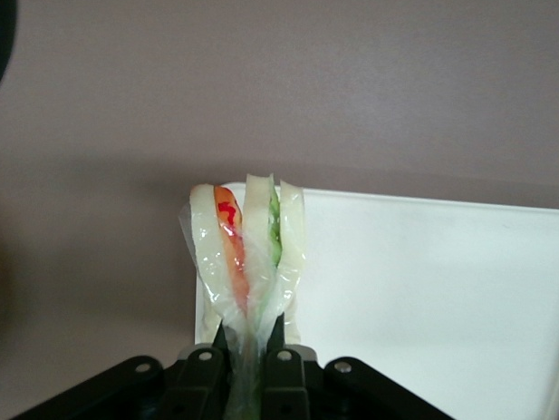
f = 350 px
**Estimate the camera's range to pixel (28, 181). Answer in centimetres. Roughly is fine. Don't use digits.**
thirty-one centimetres

**What depth would a depth sensor at the camera report for pixel (550, 83)? Answer in centimetres. Roughly is fine. Don't use digits.**
thirty centimetres

**Let me know the depth of pixel (14, 155). Answer in centimetres. Roughly is fine. Don't use digits.**
thirty centimetres

**Pixel (114, 13) vs pixel (143, 387), which is nearer the lens?**
pixel (143, 387)

**what depth is pixel (513, 314) at
Answer in centimetres. Roughly is fine. Don't use digits.**
thirty-four centimetres

**what is distance of pixel (548, 261) to the camera
Answer in centimetres. Roughly is fine. Don't use digits.**
thirty-three centimetres

**What is the distance between pixel (14, 155) and pixel (550, 83), measured point to point? Answer in centimetres. Roughly is fine. Don't use digits.**
forty-six centimetres

